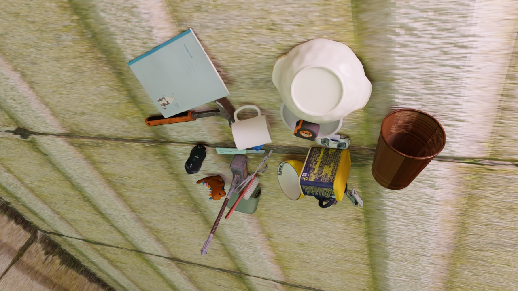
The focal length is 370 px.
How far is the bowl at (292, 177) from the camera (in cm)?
107.3
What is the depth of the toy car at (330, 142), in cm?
95.8
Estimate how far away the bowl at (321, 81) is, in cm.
78.1
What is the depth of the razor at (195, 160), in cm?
119.2
